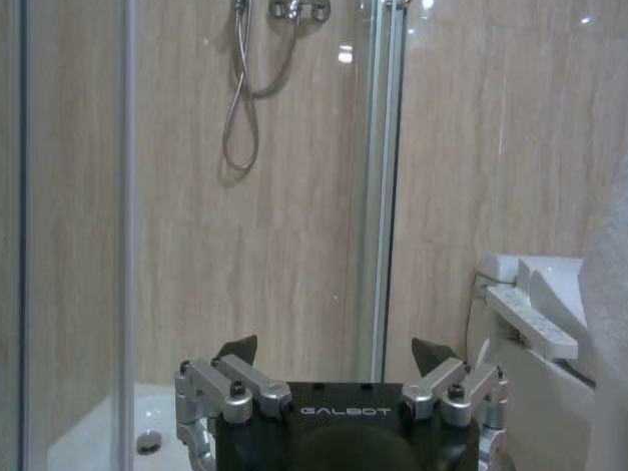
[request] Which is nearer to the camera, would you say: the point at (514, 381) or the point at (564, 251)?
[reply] point at (514, 381)
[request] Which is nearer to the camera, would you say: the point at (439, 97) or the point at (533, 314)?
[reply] point at (533, 314)
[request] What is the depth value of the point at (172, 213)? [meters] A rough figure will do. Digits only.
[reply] 1.16
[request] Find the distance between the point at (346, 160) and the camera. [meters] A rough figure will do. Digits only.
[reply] 1.16
